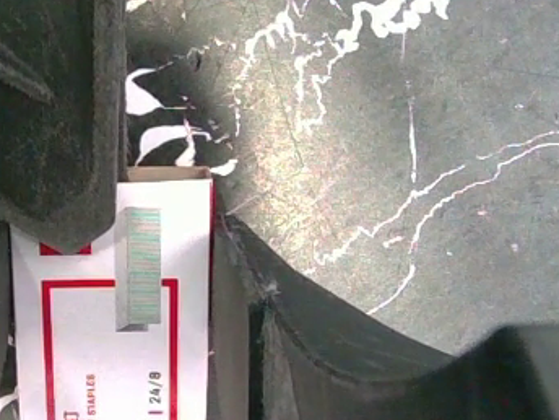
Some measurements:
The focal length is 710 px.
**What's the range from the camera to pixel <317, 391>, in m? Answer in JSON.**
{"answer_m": 0.064}

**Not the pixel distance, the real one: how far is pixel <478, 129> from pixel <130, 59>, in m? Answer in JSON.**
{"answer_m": 0.076}

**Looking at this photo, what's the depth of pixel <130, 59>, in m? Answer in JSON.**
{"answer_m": 0.144}

